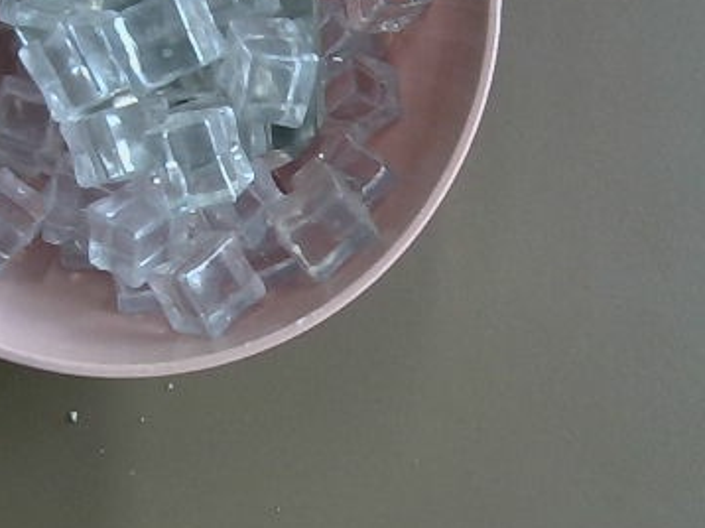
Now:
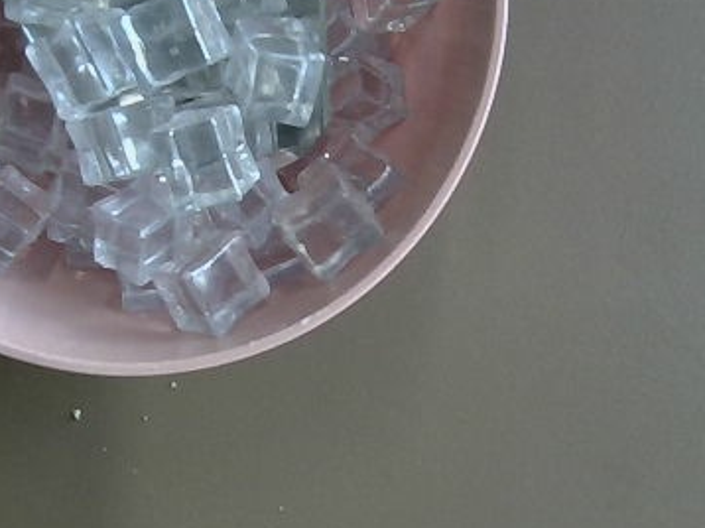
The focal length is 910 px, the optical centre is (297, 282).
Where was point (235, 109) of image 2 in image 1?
[229, 110]
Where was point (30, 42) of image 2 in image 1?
[24, 44]
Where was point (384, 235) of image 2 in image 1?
[379, 235]
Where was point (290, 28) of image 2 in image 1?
[283, 29]
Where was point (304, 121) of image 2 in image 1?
[298, 121]
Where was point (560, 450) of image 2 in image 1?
[557, 449]
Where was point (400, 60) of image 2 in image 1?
[394, 60]
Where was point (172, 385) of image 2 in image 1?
[168, 386]
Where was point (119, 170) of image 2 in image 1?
[113, 172]
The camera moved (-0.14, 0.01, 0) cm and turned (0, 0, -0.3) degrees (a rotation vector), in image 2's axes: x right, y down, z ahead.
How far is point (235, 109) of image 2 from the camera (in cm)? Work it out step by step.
In image 1: (229, 110)
Lens distortion: small
Without the rotation = (229, 110) rotated by (0, 0, 0.3) degrees = (230, 110)
Parallax in x = 230 - 235 = -5 px, too small to triangulate
Depth by eye ≈ 24.7 cm
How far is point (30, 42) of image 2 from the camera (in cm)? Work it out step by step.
In image 1: (24, 44)
Lens distortion: small
Without the rotation = (24, 44) rotated by (0, 0, 0.3) degrees = (25, 43)
Parallax in x = 25 - 30 = -5 px, too small to triangulate
Depth by eye ≈ 24.9 cm
